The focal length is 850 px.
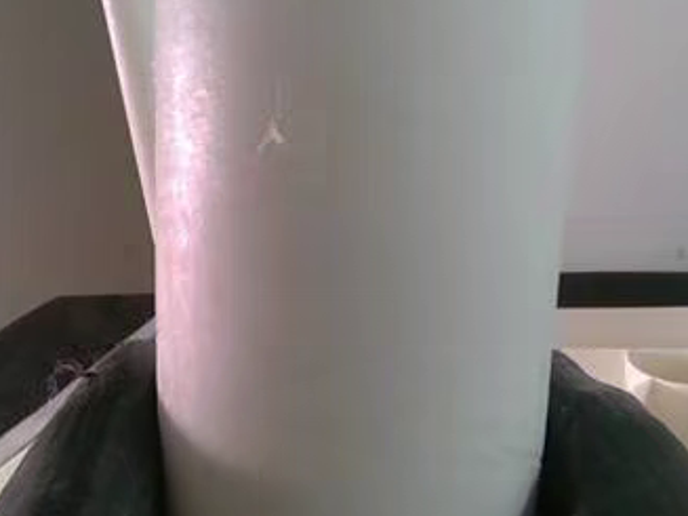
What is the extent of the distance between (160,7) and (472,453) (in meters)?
0.045

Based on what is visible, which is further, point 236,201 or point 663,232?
point 663,232

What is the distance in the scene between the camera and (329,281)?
0.064 metres

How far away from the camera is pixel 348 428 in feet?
0.211

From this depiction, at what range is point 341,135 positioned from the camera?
63 millimetres

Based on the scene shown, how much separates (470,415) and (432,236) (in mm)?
14

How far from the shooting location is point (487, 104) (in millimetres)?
65

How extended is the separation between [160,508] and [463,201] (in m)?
0.036

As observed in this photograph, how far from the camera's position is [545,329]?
0.072 meters

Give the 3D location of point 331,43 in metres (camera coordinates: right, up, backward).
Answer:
(-0.001, 0.015, -0.062)

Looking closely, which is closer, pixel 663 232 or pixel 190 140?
pixel 190 140

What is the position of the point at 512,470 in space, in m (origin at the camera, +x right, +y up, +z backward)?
(0.013, -0.017, -0.069)

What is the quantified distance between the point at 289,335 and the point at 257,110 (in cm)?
1.7

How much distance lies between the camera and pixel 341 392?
6.4 cm

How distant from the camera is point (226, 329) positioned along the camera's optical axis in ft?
0.218

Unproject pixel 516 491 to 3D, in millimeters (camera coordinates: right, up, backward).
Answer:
(14, -19, -70)

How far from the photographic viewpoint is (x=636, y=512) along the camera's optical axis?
0.065m

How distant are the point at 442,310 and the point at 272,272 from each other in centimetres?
1.3

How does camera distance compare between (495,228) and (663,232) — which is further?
(663,232)

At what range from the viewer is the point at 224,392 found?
0.067 m
